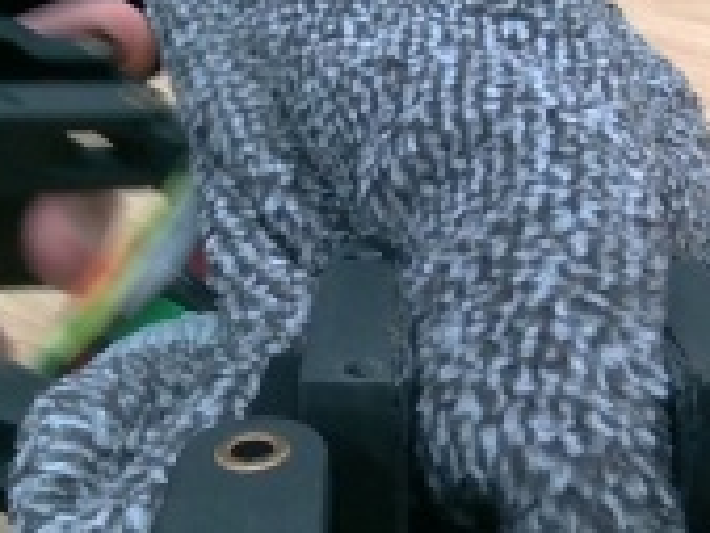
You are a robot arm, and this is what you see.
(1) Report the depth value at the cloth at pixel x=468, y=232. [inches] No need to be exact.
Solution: 4 in
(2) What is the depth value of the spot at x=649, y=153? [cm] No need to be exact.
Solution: 10 cm
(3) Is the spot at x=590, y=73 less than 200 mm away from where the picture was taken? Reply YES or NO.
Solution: YES
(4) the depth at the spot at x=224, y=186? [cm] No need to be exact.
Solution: 13 cm
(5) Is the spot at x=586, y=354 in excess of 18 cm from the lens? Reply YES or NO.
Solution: NO
